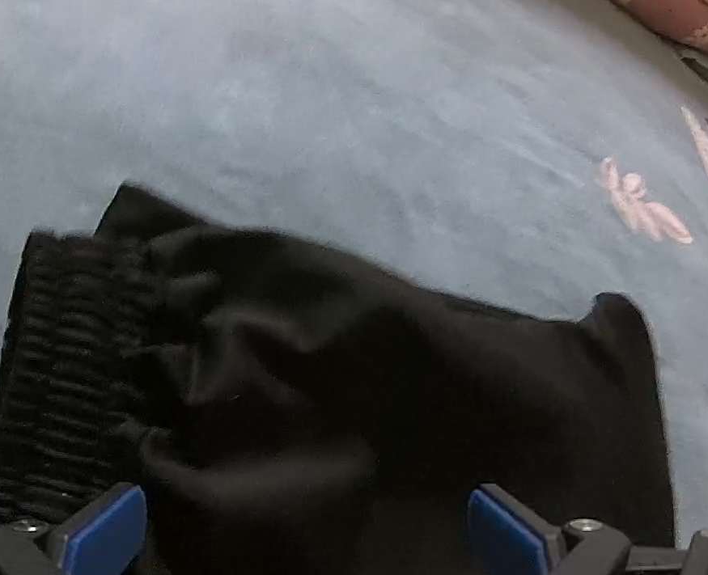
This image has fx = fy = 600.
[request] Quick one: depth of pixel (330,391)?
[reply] I'd say 20.0 cm.
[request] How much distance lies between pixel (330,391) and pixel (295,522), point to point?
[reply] Best guess: 4.8 cm.
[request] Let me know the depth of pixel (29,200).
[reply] I'd estimate 22.5 cm.
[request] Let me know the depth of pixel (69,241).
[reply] Roughly 17.0 cm.
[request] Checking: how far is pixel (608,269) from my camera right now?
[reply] The depth is 39.2 cm.
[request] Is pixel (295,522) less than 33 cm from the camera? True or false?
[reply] True.
